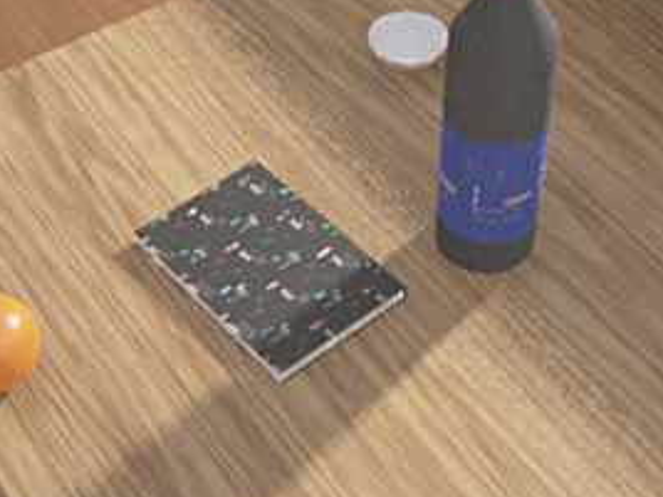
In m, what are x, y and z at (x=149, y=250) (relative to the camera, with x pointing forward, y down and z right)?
(1.295, 0.002, -0.161)

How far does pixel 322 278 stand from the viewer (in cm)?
126.4

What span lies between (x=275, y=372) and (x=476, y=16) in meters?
0.331

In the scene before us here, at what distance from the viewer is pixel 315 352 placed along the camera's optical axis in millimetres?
1220

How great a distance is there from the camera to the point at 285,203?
1322 millimetres

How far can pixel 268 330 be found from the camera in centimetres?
122.7

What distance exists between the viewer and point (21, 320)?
3.850 ft

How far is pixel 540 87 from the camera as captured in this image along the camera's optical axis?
113.3 centimetres

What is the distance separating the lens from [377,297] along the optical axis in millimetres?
1249

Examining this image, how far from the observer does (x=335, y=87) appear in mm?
1446

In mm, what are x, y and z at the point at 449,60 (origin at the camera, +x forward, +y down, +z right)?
(1144, -147, 92)

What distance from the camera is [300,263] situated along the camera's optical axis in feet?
4.183

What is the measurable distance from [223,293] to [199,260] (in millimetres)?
43

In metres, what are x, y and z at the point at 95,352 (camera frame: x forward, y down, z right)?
(1.231, 0.087, -0.198)
